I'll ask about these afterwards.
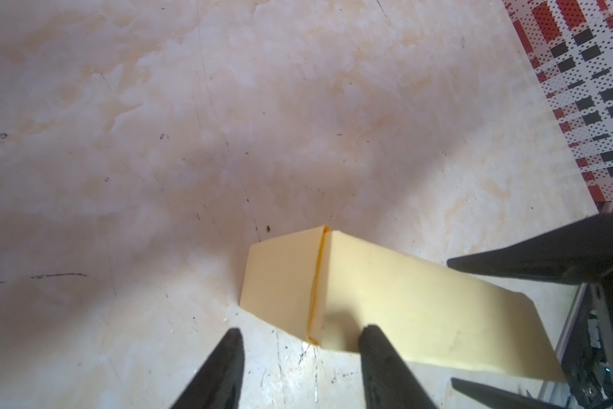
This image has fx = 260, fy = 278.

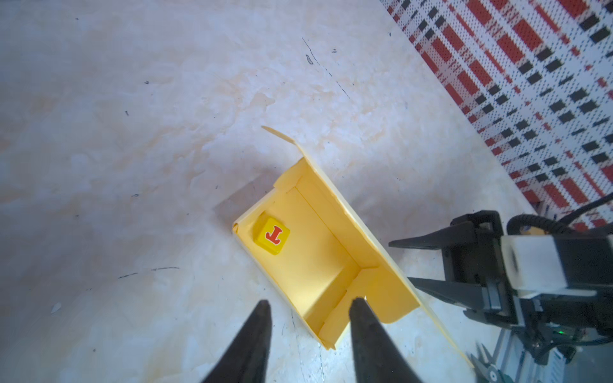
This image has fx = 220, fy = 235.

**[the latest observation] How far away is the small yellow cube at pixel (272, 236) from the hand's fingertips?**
15.5 cm.

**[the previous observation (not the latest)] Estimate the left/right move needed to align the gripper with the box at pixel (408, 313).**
Right 4.4 cm.

